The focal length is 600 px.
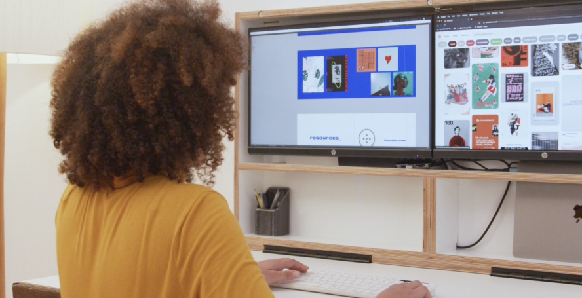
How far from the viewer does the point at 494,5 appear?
1.55m

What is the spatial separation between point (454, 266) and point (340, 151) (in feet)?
1.46

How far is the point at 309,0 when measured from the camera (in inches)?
77.4

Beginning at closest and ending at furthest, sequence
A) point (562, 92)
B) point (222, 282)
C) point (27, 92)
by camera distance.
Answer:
point (222, 282) < point (562, 92) < point (27, 92)

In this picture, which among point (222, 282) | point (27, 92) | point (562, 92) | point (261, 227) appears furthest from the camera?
point (27, 92)

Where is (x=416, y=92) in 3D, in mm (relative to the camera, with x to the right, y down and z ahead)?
(342, -154, 1629)

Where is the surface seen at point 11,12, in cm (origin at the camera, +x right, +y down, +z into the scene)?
(-91, -45, 196)

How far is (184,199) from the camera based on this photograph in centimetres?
91

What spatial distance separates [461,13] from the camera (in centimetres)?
158

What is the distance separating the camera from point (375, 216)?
187 centimetres

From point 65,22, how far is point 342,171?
1.13 meters

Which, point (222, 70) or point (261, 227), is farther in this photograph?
point (261, 227)

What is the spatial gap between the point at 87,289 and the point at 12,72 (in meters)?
1.89

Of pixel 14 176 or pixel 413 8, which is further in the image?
pixel 14 176

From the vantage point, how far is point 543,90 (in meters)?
1.48

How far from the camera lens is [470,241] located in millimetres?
1724

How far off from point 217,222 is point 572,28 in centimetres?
106

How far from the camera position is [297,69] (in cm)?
177

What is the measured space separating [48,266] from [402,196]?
1546mm

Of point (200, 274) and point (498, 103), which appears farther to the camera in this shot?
point (498, 103)

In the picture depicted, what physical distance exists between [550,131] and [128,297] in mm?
1087

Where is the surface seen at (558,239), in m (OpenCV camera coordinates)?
(0.67, 0.23, 1.50)

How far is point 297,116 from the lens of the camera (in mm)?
1782
